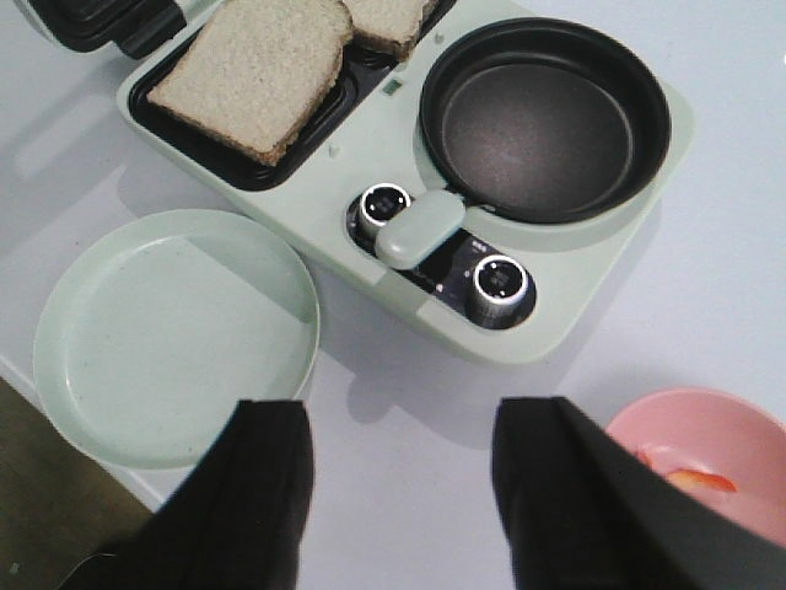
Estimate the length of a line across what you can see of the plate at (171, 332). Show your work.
True size ≈ 18.5 cm
Opposite edges: (47, 413), (300, 257)
Size in the image = √((300 − 47)² + (413 − 257)²) = 297 px
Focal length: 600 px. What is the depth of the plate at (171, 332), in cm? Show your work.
Distance from the camera = focal length × true size ÷ size in the image = 600 × 18.5 ÷ 297 = 37.4 cm
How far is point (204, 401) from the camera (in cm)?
39.6
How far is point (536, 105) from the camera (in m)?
0.430
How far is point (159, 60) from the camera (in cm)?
44.2
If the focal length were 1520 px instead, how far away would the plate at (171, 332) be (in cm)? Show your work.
Distance from the camera = focal length × true size ÷ size in the image = 1520 × 18.5 ÷ 297 = 94.7 cm
